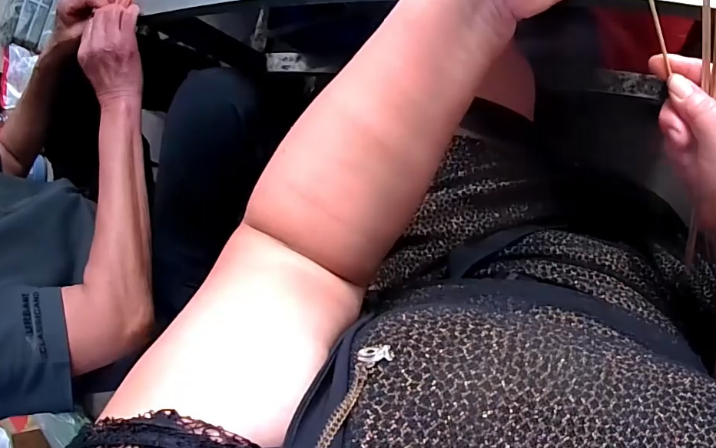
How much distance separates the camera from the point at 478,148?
0.420m

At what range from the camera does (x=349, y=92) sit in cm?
26.2

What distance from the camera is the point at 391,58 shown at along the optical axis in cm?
24.7

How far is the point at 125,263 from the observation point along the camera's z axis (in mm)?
438

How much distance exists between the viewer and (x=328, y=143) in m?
0.262

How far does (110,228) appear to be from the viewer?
17.60 inches

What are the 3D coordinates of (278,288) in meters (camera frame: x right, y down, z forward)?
(-0.042, 0.033, 0.245)

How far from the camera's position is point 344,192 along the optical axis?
0.866 ft

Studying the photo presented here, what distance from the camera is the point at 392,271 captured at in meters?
0.435

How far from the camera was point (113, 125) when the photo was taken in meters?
0.496
